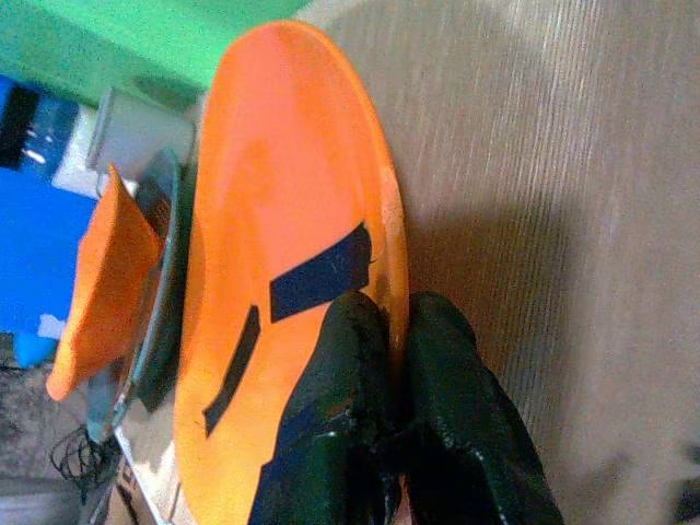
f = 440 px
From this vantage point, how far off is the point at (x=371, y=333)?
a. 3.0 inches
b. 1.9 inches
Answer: a
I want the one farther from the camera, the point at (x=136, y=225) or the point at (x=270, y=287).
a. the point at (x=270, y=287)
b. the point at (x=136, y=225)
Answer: b
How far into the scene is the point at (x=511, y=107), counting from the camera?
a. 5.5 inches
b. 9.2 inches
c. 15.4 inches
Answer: a
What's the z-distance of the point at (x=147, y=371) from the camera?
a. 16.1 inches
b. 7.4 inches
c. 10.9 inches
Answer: c
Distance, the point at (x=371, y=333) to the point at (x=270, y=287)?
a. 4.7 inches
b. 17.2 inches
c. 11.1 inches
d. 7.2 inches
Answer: a
